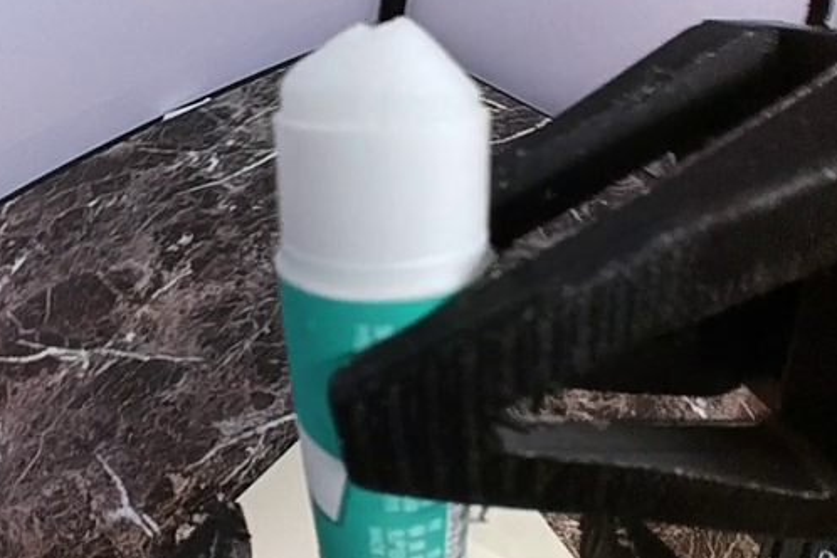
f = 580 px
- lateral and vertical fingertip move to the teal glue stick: left 0.5 centimeters / up 7.5 centimeters
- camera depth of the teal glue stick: 4.9 centimeters
